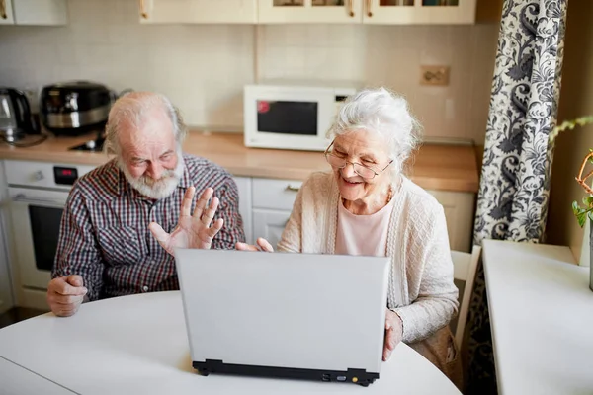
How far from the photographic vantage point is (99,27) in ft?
9.72

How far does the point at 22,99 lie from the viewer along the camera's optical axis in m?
2.84

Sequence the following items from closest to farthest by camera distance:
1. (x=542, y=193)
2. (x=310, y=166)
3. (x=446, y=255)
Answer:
(x=446, y=255) → (x=542, y=193) → (x=310, y=166)

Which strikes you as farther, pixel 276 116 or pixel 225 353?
pixel 276 116

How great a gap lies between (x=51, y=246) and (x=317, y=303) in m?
2.09

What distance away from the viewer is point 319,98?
8.14 feet

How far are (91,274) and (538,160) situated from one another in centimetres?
144

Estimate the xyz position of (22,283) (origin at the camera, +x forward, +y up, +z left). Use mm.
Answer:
(2844, -430, 1365)

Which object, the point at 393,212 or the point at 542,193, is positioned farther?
the point at 542,193

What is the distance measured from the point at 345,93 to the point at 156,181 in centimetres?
104

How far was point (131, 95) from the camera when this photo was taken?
1750 mm

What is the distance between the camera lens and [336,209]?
1.64 meters

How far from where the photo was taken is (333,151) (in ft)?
4.98

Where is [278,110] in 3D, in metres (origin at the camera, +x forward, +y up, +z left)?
(2.55, 0.39, 0.08)

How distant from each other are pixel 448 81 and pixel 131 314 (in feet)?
6.03

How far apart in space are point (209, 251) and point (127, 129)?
2.71 feet

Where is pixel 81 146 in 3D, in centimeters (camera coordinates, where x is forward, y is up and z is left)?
(266, 24, 100)

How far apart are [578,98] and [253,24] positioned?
1480 mm

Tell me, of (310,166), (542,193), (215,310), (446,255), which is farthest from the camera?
(310,166)

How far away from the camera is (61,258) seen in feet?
5.74

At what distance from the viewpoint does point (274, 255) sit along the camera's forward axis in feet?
3.26

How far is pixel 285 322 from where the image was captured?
1033mm

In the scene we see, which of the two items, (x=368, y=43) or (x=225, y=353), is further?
(x=368, y=43)
